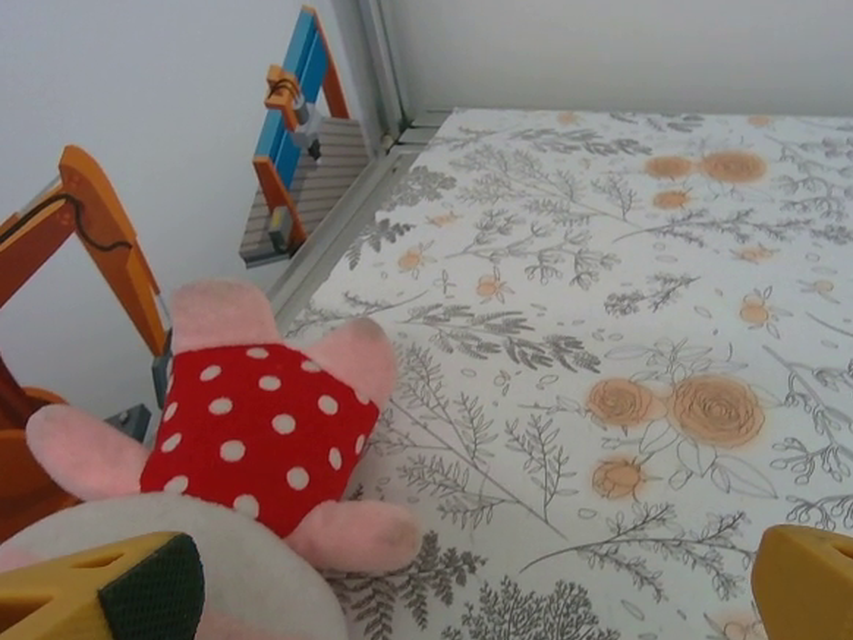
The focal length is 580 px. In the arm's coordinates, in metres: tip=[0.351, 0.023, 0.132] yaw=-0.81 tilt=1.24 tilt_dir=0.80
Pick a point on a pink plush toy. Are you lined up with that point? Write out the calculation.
Pink plush toy: at (264, 425)
Spot straight below the gripper: below the picture
Offset right in the picture ≈ -0.082 m
Offset up in the picture ≈ 0.082 m
Picture right, in the arm's axes = (cos(yaw), sin(yaw)) = (cos(-0.81), sin(-0.81)) = (0.689, -0.724)
Picture up, in the arm's axes = (-sin(yaw), cos(yaw)) = (0.724, 0.689)
Move = offset right · picture right + offset up · picture up = -0.082 · (0.689, -0.724) + 0.082 · (0.724, 0.689) = (0.003, 0.116) m
Goal = tip + move = (0.351, 0.023) + (0.003, 0.116) = (0.354, 0.139) m
Distance to move = √(0.003² + 0.116²) = 0.116 m
Lined up (within 0.02 m)? 0.116 ≥ 0.02, so no
